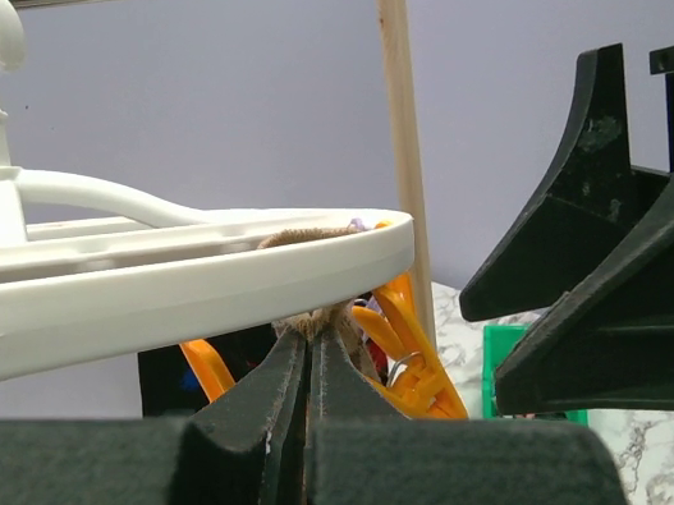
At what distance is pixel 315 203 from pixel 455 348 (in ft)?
1.11

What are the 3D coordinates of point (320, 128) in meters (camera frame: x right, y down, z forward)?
(-0.027, -0.199, 0.814)

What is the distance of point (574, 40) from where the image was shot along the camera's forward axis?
0.71 meters

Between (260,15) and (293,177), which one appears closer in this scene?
(260,15)

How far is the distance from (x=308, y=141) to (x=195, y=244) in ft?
1.98

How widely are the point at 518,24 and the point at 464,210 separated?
1.103 ft

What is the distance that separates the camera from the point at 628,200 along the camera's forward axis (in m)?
0.20

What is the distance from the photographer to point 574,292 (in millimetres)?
146

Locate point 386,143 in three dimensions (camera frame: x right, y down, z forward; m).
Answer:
(0.091, -0.199, 0.927)

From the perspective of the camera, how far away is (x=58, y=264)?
19.3 centimetres

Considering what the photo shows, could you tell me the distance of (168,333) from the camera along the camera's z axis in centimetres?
10.6

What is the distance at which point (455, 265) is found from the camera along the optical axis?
1042mm

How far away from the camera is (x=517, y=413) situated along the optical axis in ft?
0.51

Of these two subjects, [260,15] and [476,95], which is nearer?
[260,15]

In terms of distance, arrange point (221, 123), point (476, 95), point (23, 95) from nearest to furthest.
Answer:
1. point (23, 95)
2. point (221, 123)
3. point (476, 95)

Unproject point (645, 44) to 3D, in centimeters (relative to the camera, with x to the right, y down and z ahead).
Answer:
(39.8, -26.9, 65.1)

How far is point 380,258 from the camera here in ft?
0.46

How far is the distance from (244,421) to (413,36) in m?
0.93

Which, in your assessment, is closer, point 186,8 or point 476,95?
point 186,8

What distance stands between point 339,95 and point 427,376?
71.5 cm

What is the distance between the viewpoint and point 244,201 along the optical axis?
74.7cm

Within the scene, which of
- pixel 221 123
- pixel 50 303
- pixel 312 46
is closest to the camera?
pixel 50 303

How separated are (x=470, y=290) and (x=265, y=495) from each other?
18.0 cm
